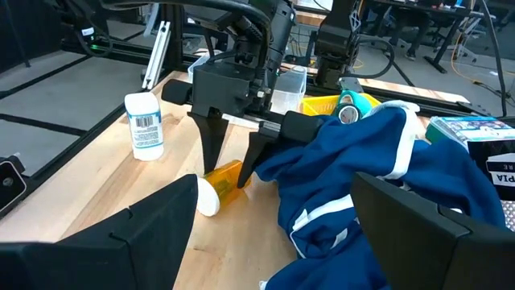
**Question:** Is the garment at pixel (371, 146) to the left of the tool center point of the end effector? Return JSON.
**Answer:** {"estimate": false}

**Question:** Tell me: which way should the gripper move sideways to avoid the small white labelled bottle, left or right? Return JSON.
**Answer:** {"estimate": "right"}

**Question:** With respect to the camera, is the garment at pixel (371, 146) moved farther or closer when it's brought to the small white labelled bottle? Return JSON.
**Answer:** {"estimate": "farther"}

